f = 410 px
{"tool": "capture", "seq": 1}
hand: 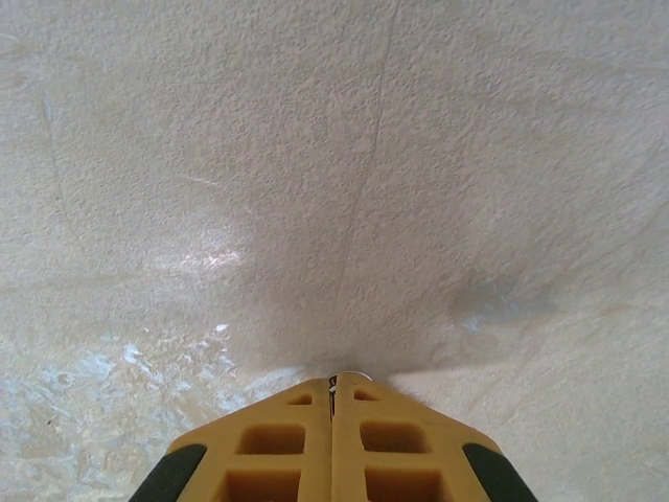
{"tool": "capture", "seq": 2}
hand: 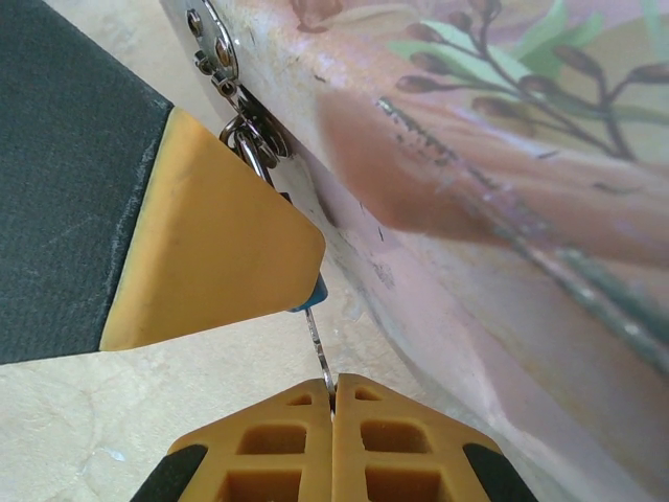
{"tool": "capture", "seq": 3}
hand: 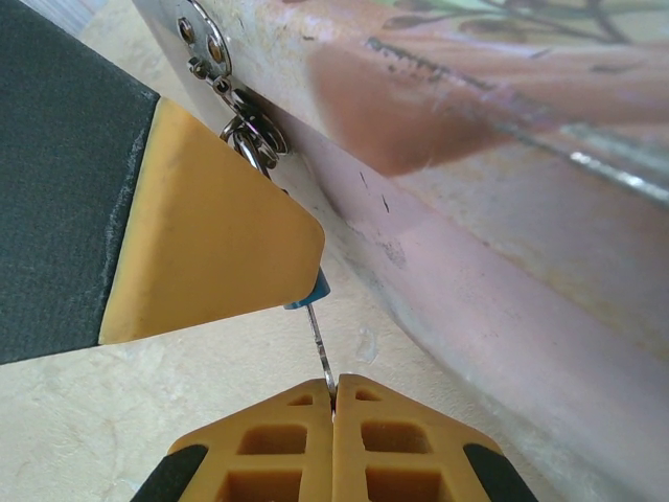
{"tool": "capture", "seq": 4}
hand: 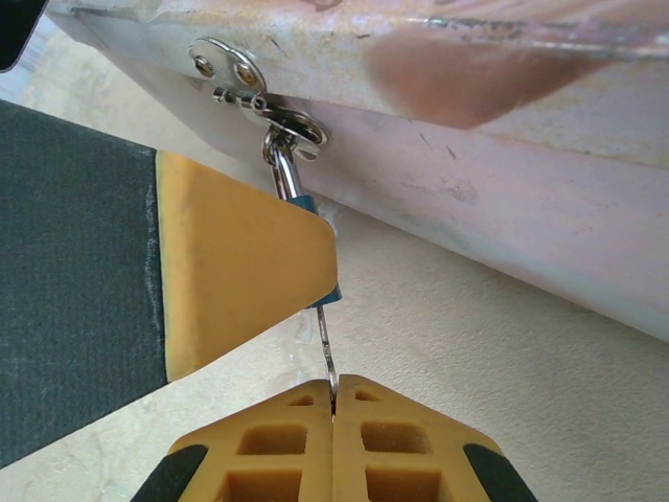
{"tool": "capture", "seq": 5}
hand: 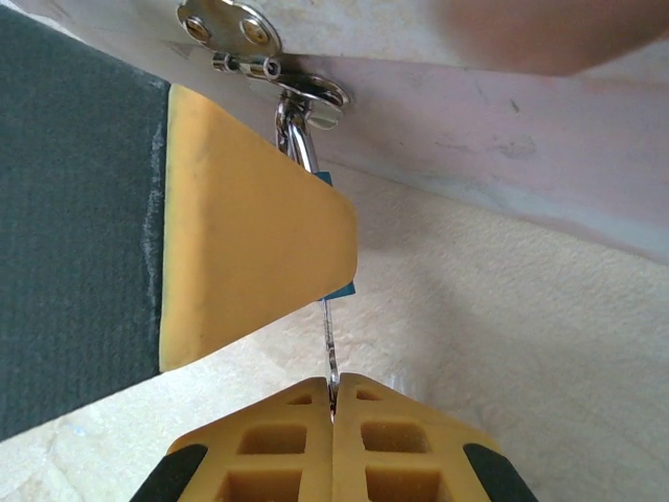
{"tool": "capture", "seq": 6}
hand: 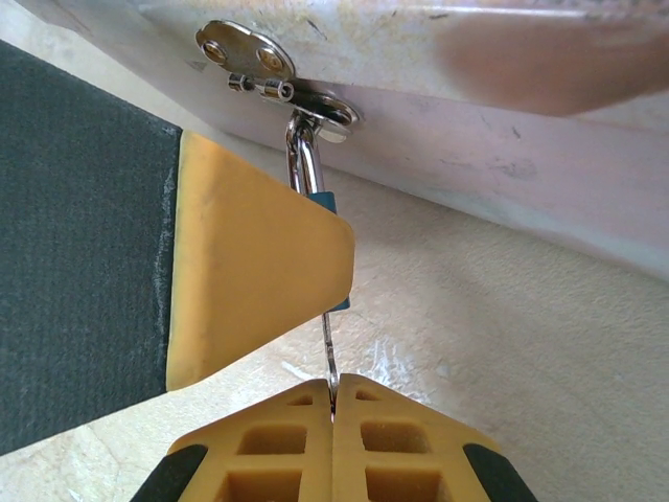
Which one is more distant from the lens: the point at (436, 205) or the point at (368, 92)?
the point at (436, 205)
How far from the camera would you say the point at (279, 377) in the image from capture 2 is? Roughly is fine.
17 cm
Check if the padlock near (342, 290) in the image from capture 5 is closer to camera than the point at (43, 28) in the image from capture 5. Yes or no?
no
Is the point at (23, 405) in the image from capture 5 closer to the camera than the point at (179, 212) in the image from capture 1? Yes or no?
yes
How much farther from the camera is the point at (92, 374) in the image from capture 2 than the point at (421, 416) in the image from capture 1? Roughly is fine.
14 cm
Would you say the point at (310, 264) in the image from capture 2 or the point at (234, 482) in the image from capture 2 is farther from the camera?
the point at (310, 264) in the image from capture 2
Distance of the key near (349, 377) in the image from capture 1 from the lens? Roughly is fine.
9 cm
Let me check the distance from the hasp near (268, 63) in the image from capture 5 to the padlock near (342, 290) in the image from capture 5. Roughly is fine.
5 cm
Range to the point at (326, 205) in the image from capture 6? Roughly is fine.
9 cm
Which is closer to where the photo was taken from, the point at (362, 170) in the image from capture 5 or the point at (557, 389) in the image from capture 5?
the point at (557, 389) in the image from capture 5
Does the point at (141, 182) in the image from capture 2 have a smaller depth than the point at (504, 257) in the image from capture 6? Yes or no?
yes
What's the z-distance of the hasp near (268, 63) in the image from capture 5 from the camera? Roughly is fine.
8 cm
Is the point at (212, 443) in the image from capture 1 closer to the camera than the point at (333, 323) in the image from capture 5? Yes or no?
yes
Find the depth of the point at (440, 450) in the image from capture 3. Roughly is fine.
6 cm
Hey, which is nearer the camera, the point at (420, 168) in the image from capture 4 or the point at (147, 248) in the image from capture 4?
the point at (147, 248) in the image from capture 4
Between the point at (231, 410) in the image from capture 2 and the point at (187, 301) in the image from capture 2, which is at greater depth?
the point at (231, 410) in the image from capture 2
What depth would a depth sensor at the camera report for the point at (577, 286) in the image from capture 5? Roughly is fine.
10 cm
